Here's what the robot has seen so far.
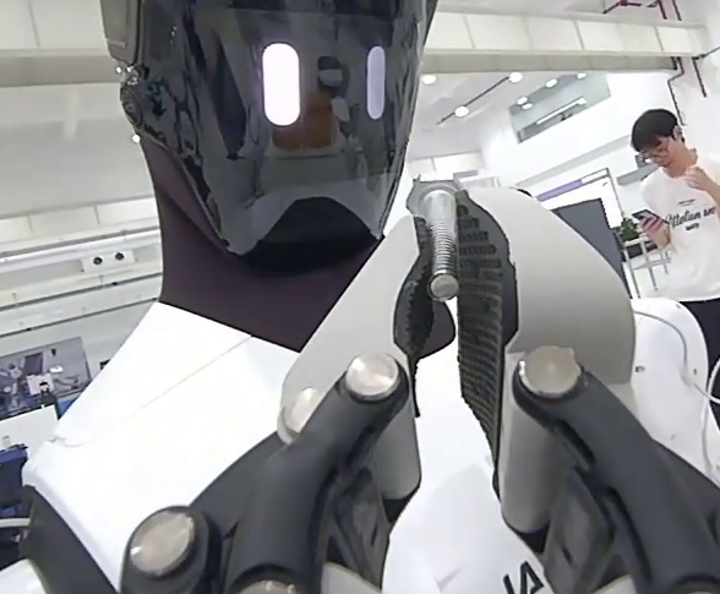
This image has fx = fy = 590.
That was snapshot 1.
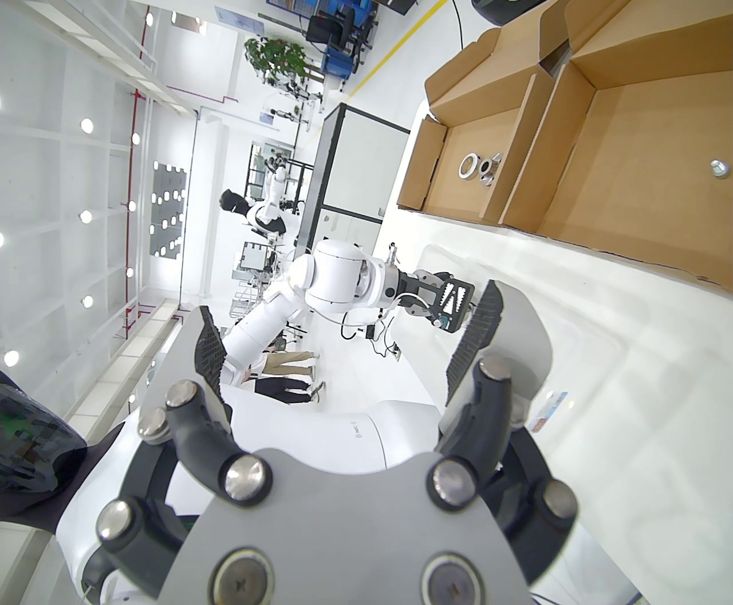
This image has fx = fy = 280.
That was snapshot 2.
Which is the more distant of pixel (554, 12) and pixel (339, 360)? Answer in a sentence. Looking at pixel (554, 12) and pixel (339, 360), the one further back is pixel (339, 360).
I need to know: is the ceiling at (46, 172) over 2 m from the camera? Yes
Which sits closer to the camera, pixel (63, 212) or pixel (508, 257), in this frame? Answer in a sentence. Comparing pixel (63, 212) with pixel (508, 257), the nearer to the camera is pixel (508, 257).
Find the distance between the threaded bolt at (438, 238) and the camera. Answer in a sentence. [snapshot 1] The depth of the threaded bolt at (438, 238) is 0.13 m.
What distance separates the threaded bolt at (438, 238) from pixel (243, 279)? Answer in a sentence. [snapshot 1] From the threaded bolt at (438, 238) to pixel (243, 279) it is 0.23 m.
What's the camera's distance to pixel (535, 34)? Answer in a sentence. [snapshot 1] In camera coordinates, pixel (535, 34) has a depth of 5.90 m.
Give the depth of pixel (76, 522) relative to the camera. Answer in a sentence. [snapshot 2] The depth at pixel (76, 522) is 0.30 m.
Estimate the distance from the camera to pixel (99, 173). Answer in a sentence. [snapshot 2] Pixel (99, 173) lies at roughly 4.30 m from the camera.
